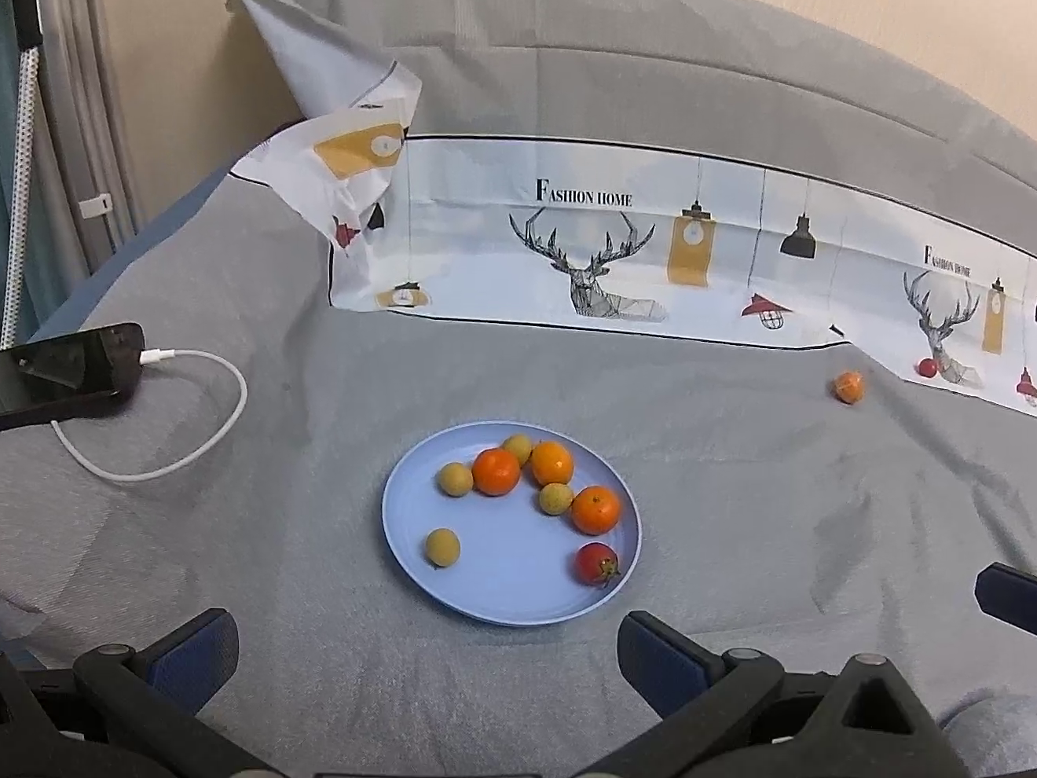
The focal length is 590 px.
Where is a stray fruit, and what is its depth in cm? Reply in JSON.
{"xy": [441, 546], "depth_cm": 40.9}
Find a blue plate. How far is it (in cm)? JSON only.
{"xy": [511, 574], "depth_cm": 41.5}
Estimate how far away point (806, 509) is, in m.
0.457
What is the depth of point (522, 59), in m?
0.571
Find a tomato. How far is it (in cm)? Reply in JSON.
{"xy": [595, 511], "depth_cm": 42.8}
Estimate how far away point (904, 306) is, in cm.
64.5
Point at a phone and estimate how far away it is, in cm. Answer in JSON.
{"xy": [79, 372], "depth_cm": 30.2}
